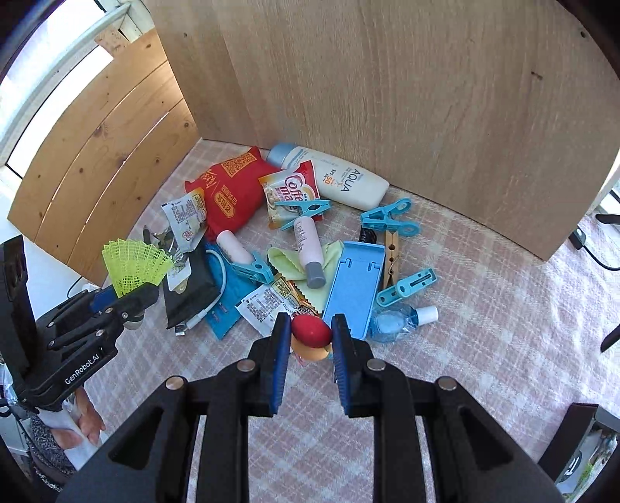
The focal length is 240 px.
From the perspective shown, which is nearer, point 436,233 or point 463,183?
point 463,183

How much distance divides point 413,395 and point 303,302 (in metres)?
0.130

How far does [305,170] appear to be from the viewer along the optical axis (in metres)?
0.227

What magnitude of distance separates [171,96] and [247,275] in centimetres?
37.5

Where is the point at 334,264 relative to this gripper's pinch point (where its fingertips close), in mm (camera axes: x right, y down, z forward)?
(18, -31, 66)

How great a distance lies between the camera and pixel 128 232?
0.343 m

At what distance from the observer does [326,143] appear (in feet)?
0.760

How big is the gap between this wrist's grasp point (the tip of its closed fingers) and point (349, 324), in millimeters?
50

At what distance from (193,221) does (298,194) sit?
4.56 inches

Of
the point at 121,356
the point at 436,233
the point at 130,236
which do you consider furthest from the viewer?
the point at 130,236

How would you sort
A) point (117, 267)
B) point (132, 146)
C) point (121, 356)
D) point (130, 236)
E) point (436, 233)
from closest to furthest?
1. point (117, 267)
2. point (436, 233)
3. point (121, 356)
4. point (132, 146)
5. point (130, 236)

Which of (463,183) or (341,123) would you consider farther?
(341,123)

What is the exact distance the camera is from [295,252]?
0.210m

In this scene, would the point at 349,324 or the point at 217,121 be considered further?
the point at 217,121

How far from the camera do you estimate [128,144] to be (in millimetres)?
287

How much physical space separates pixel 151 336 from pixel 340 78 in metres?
0.348

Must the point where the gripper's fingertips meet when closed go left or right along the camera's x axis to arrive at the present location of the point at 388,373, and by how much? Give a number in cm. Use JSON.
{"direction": "right", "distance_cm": 2.4}

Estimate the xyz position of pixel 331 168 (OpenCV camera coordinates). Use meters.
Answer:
(0.020, -0.087, 0.221)

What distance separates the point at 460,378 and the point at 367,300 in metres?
0.103

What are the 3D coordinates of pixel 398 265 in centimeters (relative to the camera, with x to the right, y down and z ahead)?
(7.5, 0.6, 19.4)

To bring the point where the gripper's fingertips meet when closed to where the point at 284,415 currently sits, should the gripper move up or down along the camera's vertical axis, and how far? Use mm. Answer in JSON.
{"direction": "down", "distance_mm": 98}

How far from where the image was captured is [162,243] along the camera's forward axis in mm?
283

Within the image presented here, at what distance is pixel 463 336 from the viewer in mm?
155

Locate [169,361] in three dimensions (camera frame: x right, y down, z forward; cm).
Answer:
(-16.3, 12.0, 22.1)

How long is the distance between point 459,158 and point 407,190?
0.068 m

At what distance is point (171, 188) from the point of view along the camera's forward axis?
346 millimetres

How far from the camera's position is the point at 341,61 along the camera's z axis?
14.3 cm
